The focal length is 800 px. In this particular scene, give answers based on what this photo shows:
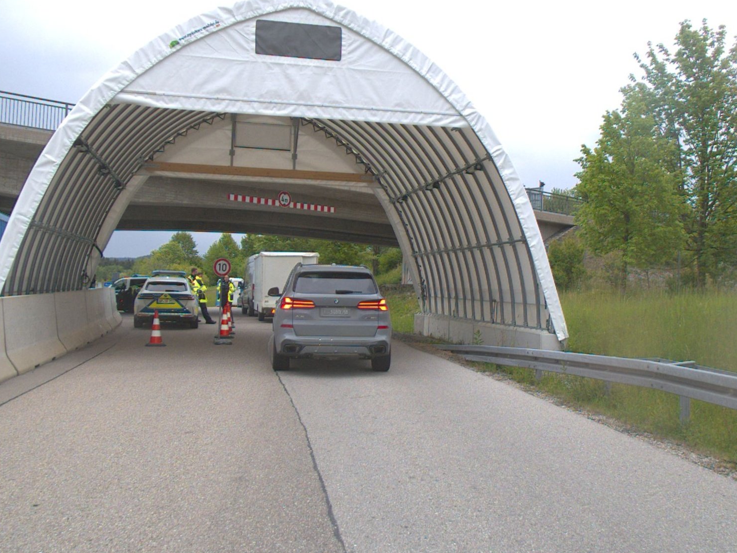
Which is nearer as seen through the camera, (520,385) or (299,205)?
(520,385)

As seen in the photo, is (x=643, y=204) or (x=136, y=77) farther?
(x=643, y=204)

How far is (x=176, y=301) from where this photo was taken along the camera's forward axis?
78.5 feet

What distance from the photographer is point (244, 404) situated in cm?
981

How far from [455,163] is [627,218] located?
1024cm

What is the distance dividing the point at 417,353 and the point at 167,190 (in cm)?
2039

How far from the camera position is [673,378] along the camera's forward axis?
8.55 metres

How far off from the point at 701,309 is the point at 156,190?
83.0 ft

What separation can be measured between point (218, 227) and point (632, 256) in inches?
1128

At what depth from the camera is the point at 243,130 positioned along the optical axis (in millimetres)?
24683

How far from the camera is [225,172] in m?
24.4

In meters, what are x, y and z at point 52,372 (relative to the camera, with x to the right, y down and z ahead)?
(-5.06, 1.46, 12.98)

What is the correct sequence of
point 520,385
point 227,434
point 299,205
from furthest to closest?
point 299,205 > point 520,385 > point 227,434

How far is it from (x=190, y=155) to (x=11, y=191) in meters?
10.5

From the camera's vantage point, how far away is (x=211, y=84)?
14.6 metres

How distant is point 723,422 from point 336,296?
614 cm

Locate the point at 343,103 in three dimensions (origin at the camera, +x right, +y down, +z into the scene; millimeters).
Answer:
(-466, -3108, 15138)

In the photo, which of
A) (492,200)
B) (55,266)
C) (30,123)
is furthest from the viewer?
(30,123)

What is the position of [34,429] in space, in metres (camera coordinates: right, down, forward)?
(-3.36, 1.47, 8.17)

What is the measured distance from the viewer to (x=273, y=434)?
7978 mm

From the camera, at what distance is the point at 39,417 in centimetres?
894

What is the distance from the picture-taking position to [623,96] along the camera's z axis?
101 feet

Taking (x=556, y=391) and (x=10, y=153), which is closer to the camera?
(x=556, y=391)
